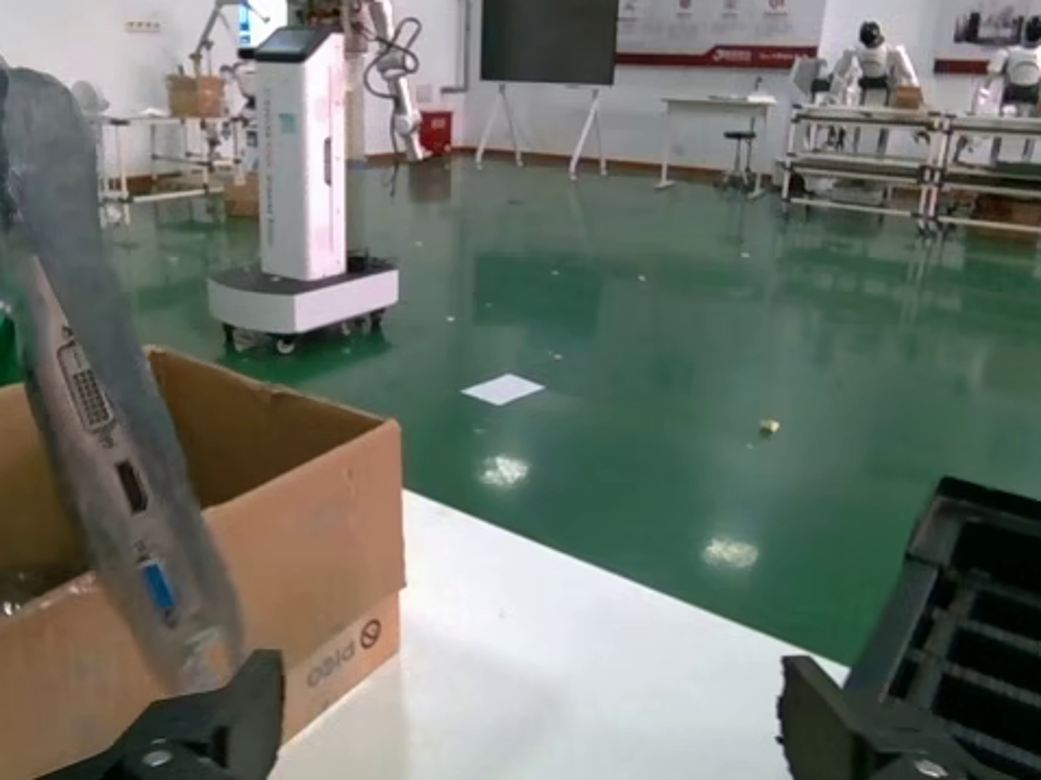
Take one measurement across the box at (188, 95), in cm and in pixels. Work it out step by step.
Real span ~ 36.2 cm
Endpoints: (168, 95), (223, 95)
Span in pixels = 223 - 168 = 55 px
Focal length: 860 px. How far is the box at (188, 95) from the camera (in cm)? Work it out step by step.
Depth = focal length * real span / span in pixels = 860 * 36.2 / 55 = 566.0 cm
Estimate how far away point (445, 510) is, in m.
0.745
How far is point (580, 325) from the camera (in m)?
3.715
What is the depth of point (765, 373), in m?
3.216
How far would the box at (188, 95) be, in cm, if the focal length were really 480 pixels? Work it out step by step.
Depth = focal length * real span / span in pixels = 480 * 36.2 / 55 = 315.9 cm
